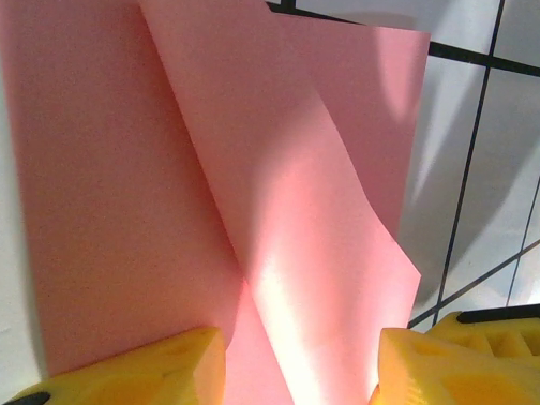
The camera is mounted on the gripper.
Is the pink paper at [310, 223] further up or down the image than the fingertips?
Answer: Up
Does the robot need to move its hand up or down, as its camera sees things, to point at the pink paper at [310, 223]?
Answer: Up
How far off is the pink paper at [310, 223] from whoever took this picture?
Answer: 9 cm
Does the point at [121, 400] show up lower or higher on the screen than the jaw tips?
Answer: Lower
